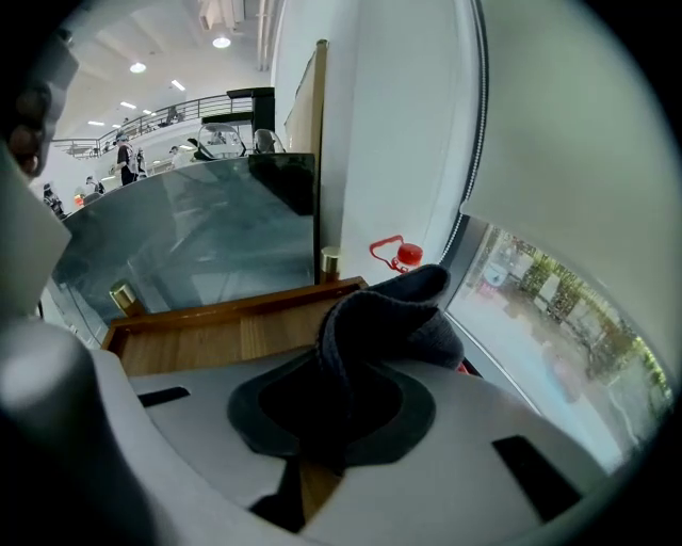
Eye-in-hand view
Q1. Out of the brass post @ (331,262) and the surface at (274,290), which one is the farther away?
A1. The farther one is the surface at (274,290).

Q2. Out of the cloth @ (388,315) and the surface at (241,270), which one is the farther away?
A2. The farther one is the surface at (241,270).

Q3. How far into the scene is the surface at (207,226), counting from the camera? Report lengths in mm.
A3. 131 millimeters or so.

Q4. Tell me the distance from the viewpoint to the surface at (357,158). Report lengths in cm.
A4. 15.6 centimeters.

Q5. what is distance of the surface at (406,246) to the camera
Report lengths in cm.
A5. It's about 20.2 centimeters away.

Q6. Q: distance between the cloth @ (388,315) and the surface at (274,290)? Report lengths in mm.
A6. The distance is about 157 millimeters.

